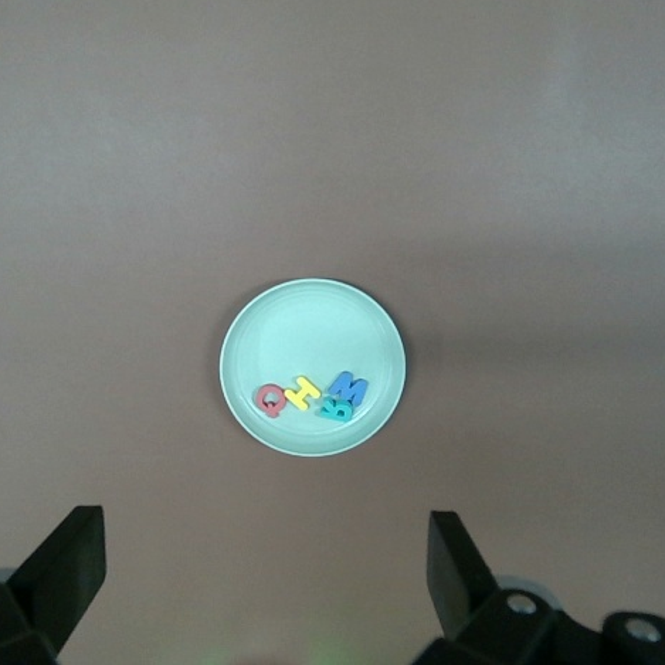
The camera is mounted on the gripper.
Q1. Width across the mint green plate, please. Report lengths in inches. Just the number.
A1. 7.8

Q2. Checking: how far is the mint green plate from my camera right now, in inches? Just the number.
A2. 23.8

